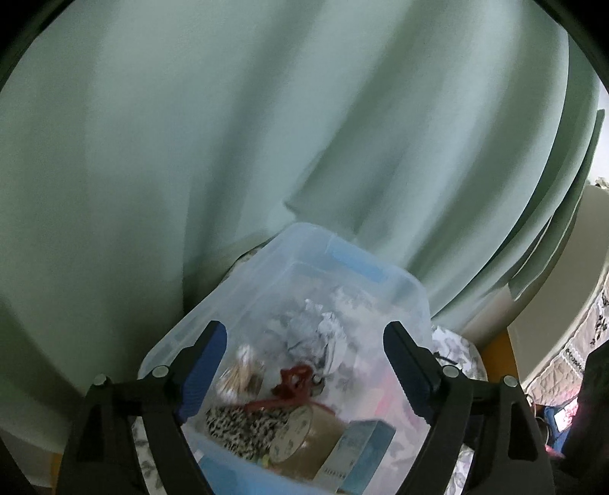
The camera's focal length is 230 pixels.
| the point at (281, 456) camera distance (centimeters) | 16 |
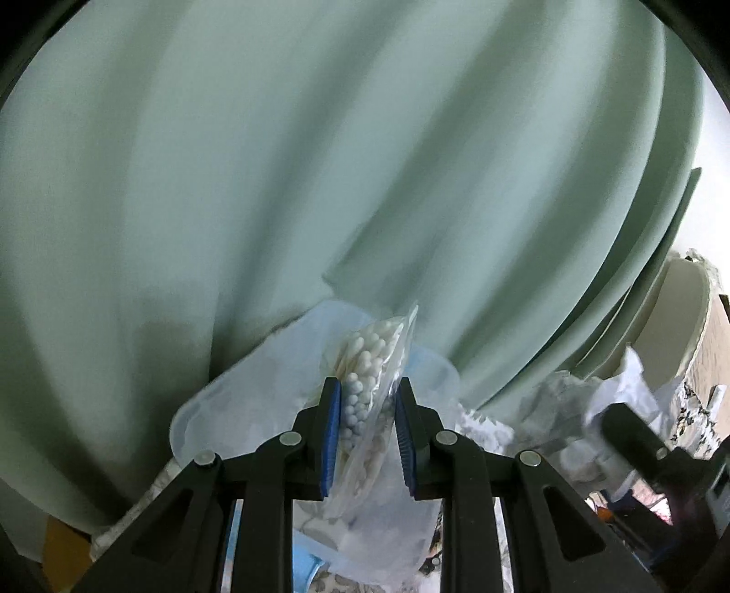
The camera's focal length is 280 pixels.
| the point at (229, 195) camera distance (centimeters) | 29 |
